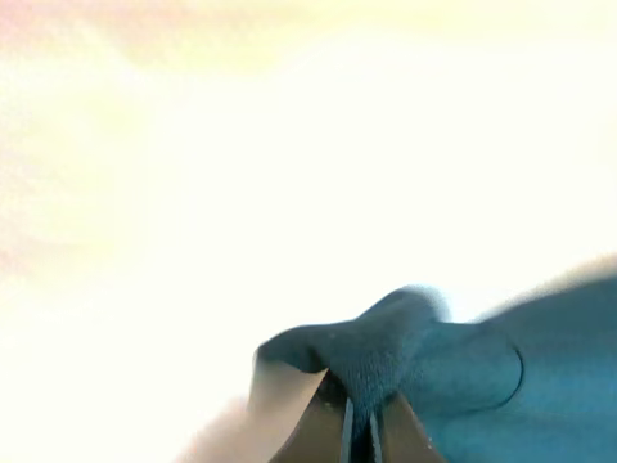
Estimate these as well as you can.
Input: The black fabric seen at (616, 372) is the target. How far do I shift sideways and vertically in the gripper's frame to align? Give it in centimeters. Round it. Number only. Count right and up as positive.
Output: (20, -16)
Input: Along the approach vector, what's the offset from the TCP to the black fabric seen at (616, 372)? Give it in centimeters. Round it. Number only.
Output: 17
